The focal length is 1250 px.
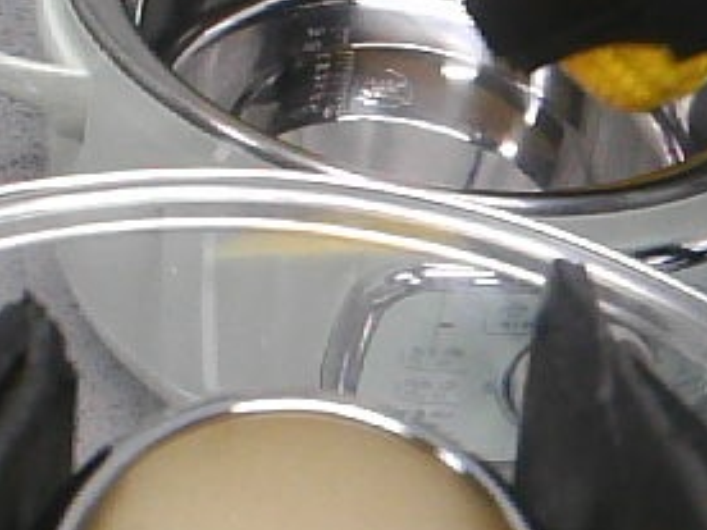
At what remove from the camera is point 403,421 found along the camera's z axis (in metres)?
0.111

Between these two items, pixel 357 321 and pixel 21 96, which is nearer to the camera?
pixel 357 321

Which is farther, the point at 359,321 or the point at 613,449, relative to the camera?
the point at 359,321

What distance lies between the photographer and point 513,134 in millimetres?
487

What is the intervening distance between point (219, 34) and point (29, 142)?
9.7 cm

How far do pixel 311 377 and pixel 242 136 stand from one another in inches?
2.46

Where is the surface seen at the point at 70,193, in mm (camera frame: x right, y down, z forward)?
(-43, -11, 192)

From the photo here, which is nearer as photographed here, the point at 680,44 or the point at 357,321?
the point at 357,321

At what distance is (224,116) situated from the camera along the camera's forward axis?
12.08 inches

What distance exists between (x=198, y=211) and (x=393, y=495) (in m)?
0.105

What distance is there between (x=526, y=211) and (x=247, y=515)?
0.205 m

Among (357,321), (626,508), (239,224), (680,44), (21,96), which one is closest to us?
(626,508)

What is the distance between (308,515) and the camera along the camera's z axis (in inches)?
4.04

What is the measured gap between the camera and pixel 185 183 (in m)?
0.201

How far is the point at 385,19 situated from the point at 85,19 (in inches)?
6.91

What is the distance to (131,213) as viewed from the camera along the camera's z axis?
0.650 feet

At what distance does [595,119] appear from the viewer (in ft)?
1.511

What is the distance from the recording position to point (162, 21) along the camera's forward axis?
41.1cm

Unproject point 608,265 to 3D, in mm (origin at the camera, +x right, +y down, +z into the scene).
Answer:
(39, 0, 195)

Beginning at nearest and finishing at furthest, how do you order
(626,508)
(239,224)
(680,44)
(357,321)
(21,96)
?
(626,508) → (239,224) → (357,321) → (680,44) → (21,96)

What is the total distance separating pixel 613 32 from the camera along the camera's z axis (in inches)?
12.34

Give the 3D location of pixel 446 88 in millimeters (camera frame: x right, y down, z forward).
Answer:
(37, -69, 491)

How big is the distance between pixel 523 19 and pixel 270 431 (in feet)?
0.773
